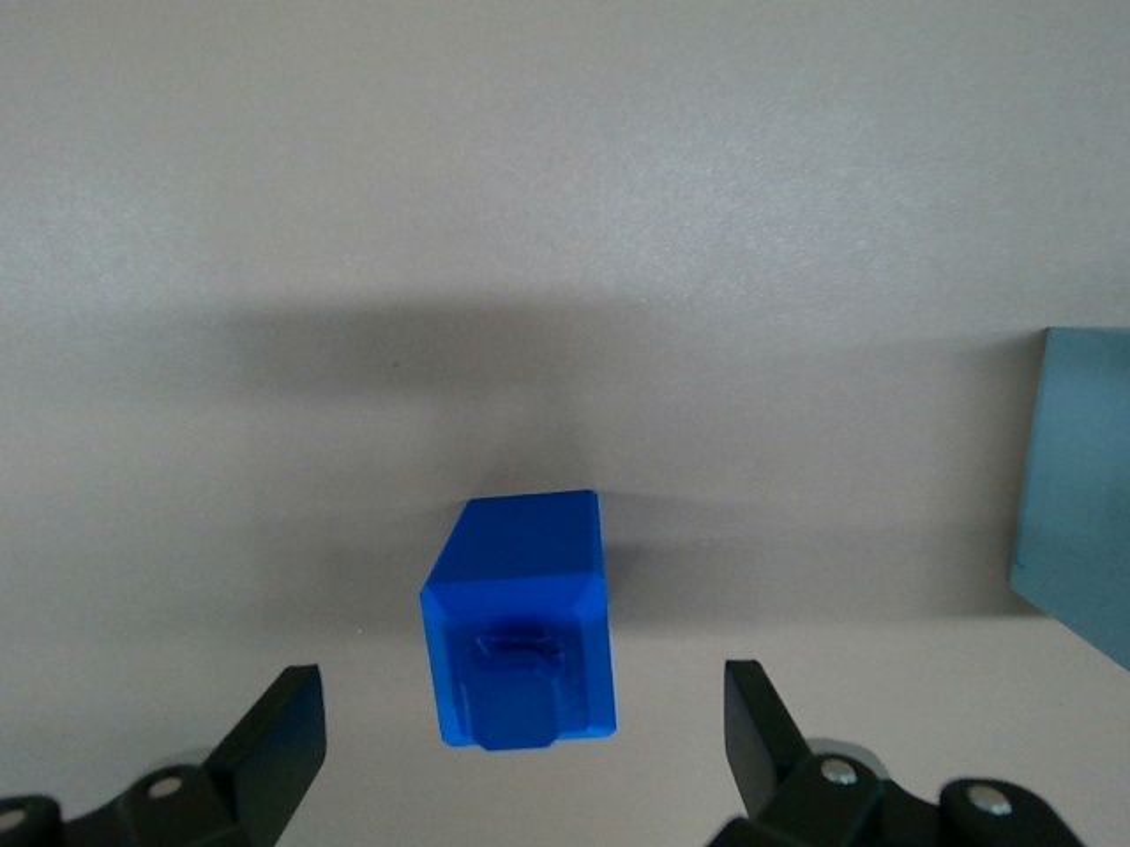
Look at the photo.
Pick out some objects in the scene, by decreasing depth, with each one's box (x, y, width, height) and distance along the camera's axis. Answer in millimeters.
1. teal box: [1012, 328, 118, 341]; 204 mm
2. blue plastic box: [420, 491, 196, 259]; 165 mm

